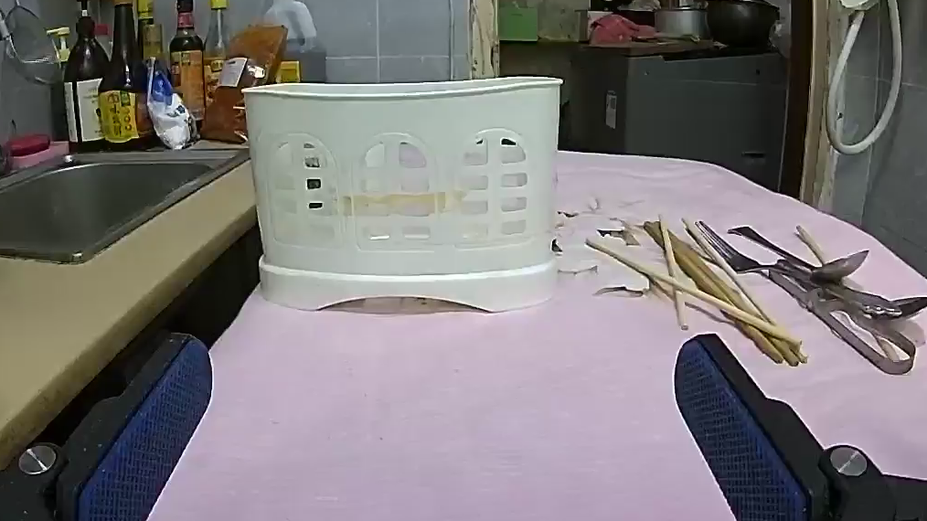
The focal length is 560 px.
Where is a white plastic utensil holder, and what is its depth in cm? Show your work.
Position in the image: (406, 193)
Opposite edges: (255, 200), (555, 193)
Apparent size = sqrt((555 - 255)**2 + (200 - 193)**2) = 300 px
Actual size ~ 17.7 cm
Depth = focal length * actual size / apparent size = 560 * 17.7 / 300 = 33.0 cm
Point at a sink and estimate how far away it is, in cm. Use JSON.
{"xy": [87, 203], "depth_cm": 53.5}
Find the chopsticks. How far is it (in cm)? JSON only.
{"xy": [699, 281], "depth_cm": 34.3}
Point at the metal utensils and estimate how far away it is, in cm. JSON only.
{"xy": [836, 285], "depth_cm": 29.5}
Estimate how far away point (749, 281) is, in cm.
34.3
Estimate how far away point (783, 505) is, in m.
0.060
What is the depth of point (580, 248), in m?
0.401
